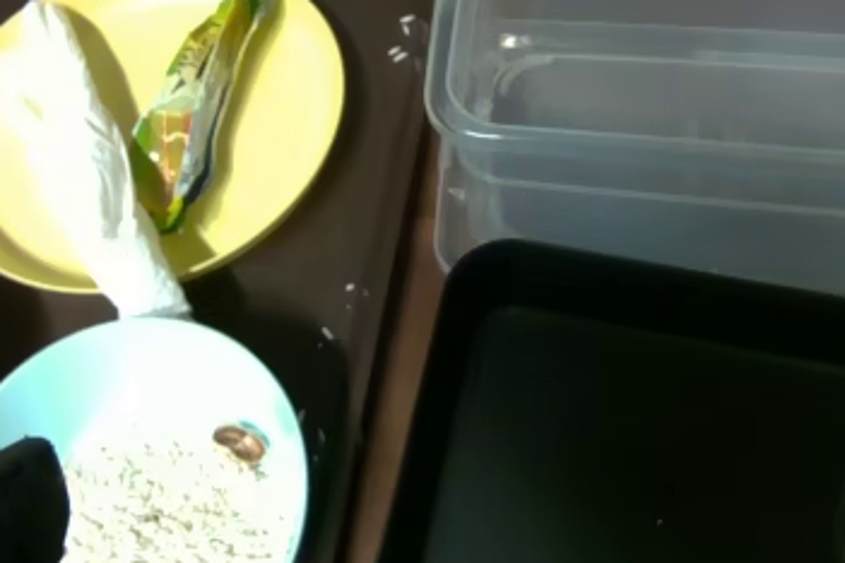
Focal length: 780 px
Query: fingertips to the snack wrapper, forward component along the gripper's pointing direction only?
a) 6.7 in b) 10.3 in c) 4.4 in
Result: b
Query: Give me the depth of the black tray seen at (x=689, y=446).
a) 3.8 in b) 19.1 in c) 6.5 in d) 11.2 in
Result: d
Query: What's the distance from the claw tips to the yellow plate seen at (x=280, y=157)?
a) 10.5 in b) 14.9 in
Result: a
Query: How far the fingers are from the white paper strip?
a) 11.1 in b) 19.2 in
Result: a
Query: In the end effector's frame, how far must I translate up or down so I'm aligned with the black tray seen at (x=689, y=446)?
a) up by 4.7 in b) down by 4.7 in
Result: b
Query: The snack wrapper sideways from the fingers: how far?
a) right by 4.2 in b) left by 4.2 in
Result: b
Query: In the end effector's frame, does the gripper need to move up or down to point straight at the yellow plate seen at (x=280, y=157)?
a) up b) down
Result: b
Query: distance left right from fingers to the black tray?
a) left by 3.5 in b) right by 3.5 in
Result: b
